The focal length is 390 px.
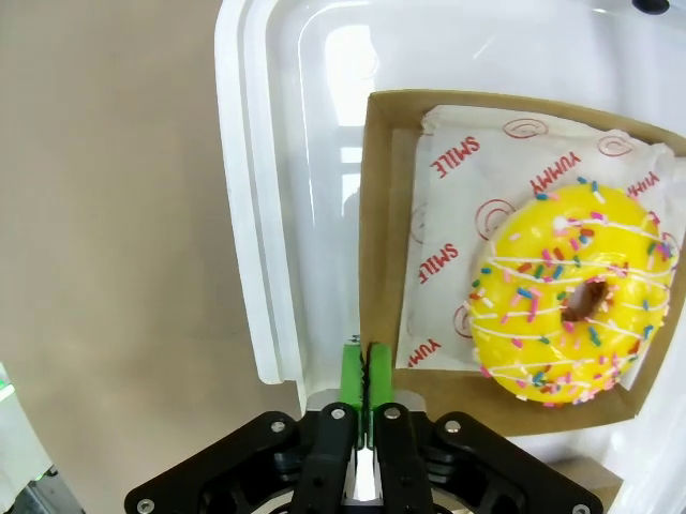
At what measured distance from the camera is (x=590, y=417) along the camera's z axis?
14.5 cm

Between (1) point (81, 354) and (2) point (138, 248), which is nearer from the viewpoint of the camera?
(2) point (138, 248)

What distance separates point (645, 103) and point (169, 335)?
0.866ft

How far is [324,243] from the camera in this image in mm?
160

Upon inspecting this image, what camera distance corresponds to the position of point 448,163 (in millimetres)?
144

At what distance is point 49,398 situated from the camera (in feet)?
0.757

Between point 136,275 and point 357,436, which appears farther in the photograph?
point 136,275

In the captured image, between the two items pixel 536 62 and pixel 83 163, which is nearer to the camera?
pixel 536 62

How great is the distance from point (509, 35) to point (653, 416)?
231 mm

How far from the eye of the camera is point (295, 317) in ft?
0.529

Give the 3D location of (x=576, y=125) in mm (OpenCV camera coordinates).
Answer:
(89, -54, 123)

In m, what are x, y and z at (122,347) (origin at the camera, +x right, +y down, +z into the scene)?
(-0.130, 0.048, 0.200)

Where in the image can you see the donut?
(568, 295)

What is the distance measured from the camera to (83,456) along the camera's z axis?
24.8 cm

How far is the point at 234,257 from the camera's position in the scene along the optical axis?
0.570 feet

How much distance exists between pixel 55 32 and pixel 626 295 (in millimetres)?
310

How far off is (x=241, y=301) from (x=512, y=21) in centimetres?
17.1

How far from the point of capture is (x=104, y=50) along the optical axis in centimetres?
14.8
